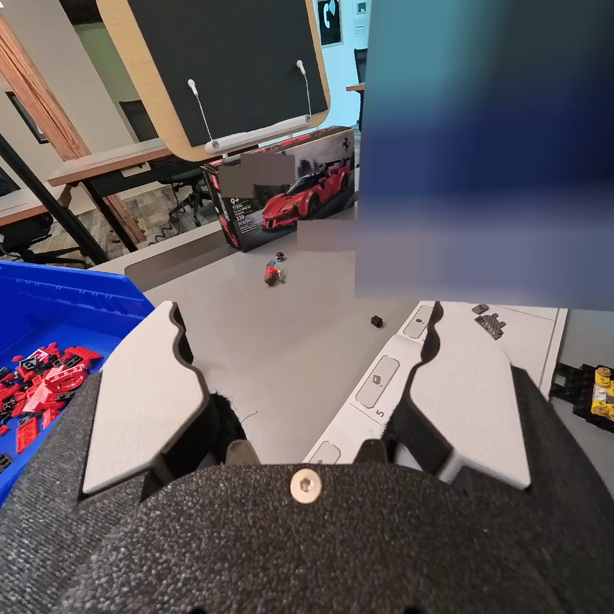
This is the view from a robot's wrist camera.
* **the grey table at <282, 349> or the minifigure at <272, 275> in front:** The grey table.
* **the minifigure at <272, 275> → the toy-car box at <289, 196> length:** 16.8 centimetres.
* **the book stand at <226, 73> z distance from camera:** 43.0 centimetres.
* **depth at the spot at <351, 425>:** 21.6 centimetres.
* **depth to the white instruction sheet at <375, 382>:** 24.1 centimetres.
